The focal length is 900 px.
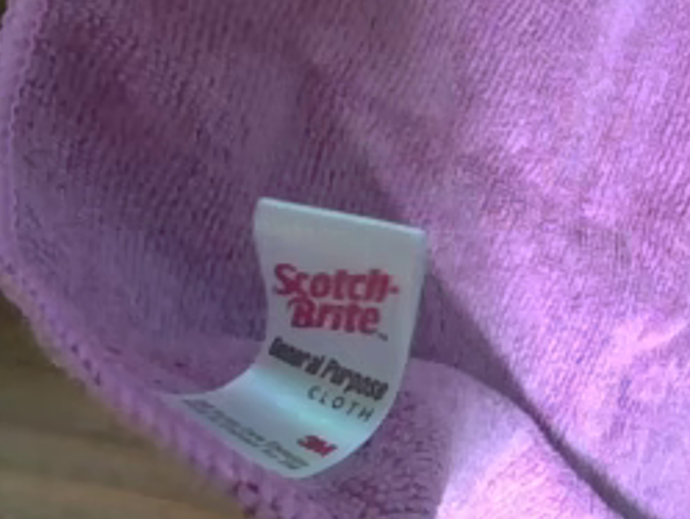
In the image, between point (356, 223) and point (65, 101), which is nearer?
point (65, 101)

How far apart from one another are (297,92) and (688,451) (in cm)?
13.8

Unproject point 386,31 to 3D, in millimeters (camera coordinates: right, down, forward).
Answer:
(8, -41, 166)

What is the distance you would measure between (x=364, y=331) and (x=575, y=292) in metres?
0.059

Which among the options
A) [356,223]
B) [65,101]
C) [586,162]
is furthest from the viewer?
[586,162]

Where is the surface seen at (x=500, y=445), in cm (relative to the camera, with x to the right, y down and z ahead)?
(3.3, 3.9, 18.7)

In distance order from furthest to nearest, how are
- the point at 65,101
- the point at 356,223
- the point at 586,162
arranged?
the point at 586,162 > the point at 356,223 > the point at 65,101

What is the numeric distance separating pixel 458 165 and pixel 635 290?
6.0cm

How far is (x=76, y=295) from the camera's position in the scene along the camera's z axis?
0.454 ft

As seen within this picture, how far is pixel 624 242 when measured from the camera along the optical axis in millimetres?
203

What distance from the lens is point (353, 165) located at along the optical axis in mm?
165

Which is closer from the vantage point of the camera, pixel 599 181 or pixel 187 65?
pixel 187 65

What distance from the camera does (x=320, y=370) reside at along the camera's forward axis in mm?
156

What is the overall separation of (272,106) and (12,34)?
0.144 ft

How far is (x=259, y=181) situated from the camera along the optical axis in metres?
0.156

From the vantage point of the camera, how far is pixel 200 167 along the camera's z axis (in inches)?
5.89

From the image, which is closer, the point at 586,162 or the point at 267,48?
the point at 267,48

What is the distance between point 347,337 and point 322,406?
0.016 metres

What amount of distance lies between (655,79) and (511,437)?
0.087 metres

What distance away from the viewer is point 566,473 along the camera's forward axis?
0.652 ft

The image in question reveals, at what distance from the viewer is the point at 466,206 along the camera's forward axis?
0.588 feet

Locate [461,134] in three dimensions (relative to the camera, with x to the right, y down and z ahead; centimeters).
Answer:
(2.3, -2.4, 17.6)

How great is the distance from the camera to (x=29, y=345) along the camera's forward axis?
14.1cm
